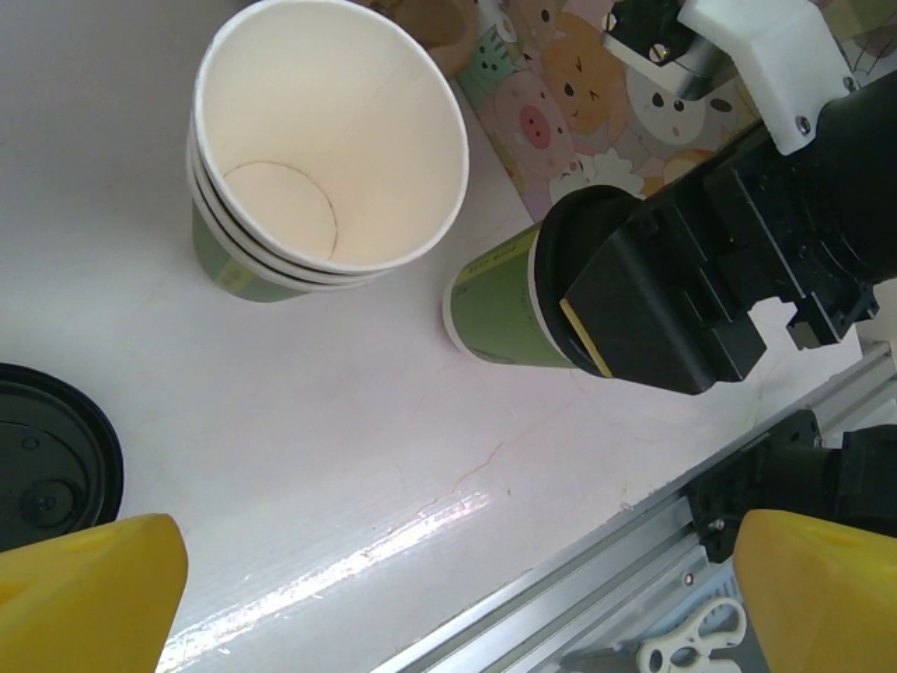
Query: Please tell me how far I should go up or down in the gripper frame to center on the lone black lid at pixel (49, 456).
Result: The up/down move of the end effector in its own frame that lines it up with the lone black lid at pixel (49, 456) is 2.4 in down.
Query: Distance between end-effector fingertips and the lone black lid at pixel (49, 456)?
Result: From the fingertips, the distance to the lone black lid at pixel (49, 456) comes to 7.7 in.
